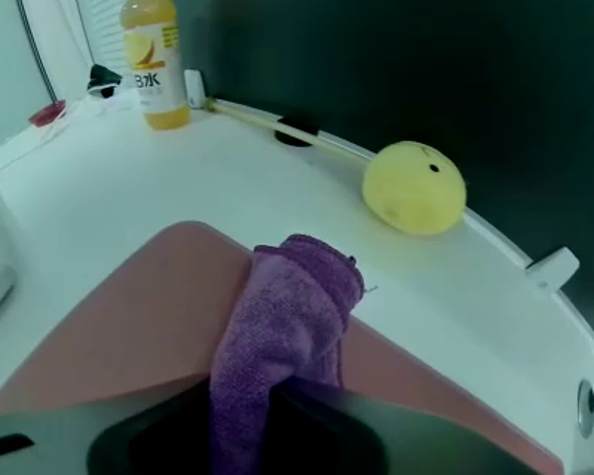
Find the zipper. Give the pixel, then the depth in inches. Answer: Not visible.
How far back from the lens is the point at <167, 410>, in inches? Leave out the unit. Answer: 2.0
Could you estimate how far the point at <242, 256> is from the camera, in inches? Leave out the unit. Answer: 6.1
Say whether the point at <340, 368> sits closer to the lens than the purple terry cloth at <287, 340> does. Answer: No.
